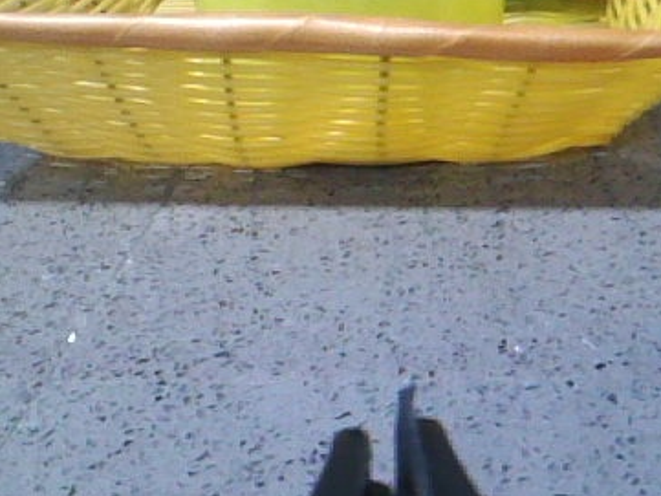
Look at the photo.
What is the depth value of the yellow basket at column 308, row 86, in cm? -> 27.0
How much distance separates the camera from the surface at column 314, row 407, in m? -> 0.212
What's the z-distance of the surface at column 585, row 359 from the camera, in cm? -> 21.7
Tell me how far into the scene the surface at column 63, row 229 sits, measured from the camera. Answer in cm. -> 29.1
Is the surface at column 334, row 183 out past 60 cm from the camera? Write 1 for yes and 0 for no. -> 0
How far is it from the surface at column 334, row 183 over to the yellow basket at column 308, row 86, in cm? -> 4.2
